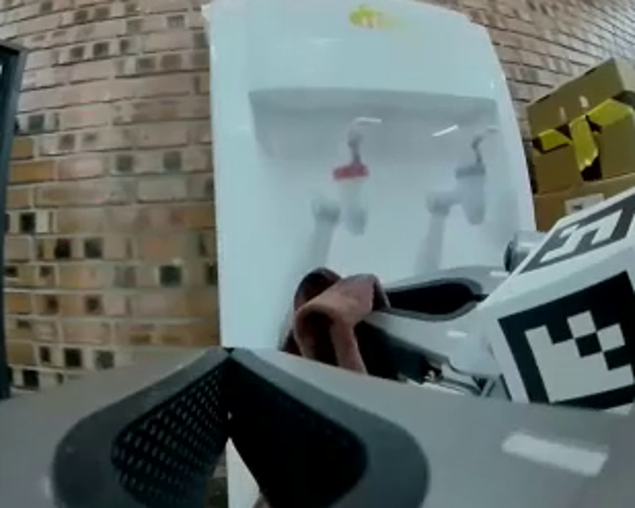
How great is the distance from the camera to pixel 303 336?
19.4 centimetres

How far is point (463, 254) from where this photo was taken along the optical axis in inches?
11.84

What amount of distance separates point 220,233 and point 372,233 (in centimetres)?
13.1

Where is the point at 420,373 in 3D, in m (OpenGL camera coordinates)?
(0.061, -0.069, -0.185)

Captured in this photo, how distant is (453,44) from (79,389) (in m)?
0.366

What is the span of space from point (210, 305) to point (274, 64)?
501 mm

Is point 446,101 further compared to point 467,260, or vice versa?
point 467,260

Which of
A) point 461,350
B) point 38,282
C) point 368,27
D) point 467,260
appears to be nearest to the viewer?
point 461,350

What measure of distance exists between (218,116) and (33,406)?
20.2cm

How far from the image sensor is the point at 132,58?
523mm

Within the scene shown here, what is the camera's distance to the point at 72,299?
518 mm

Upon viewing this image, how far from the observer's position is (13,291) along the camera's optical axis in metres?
0.474

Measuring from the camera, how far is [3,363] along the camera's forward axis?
1.148 feet

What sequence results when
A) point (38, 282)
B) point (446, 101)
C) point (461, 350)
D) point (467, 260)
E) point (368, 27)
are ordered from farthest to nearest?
point (38, 282) > point (467, 260) > point (446, 101) > point (368, 27) > point (461, 350)

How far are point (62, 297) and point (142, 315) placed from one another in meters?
0.184

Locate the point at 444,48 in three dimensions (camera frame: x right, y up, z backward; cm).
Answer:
(13.1, 18.4, -25.7)

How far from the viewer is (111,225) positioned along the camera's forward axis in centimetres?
53.5

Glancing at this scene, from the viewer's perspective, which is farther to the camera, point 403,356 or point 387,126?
point 387,126

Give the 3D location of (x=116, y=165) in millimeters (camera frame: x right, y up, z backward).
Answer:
(-412, 177, -530)

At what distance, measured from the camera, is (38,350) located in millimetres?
497

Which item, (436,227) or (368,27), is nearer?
(368,27)

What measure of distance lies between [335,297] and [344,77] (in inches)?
6.52

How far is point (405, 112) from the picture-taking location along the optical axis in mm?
270
